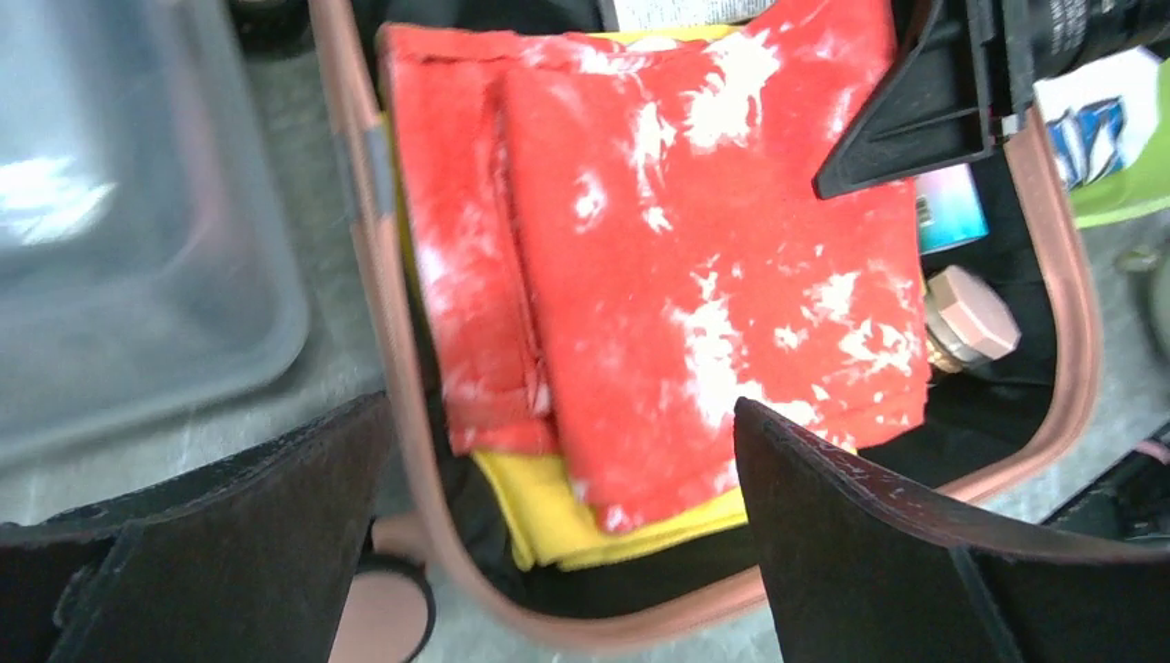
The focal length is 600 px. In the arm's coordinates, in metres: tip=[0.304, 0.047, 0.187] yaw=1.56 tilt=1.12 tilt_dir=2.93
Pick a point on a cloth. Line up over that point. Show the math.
Cloth: pixel (696, 289)
Where the gripper would land: (469, 423)
Gap right in the image ≈ 0.111 m
Gap up in the image ≈ 0.070 m
Image right, in the arm's axes = (cos(yaw), sin(yaw)) = (cos(1.56), sin(1.56)) = (0.011, 1.000)
Image up, in the arm's axes = (-sin(yaw), cos(yaw)) = (-1.000, 0.011)
Move = gap right * image right + gap up * image up = 0.111 * (0.011, 1.000) + 0.070 * (-1.000, 0.011) = (-0.069, 0.112) m
Target = tip + move = (0.304, 0.047) + (-0.069, 0.112) = (0.235, 0.159) m
Length of the move = sqrt((-0.069)^2 + 0.112^2) = 0.132 m
Lined up to begin with (within 0.02 m)? 0.132 >= 0.02, so no
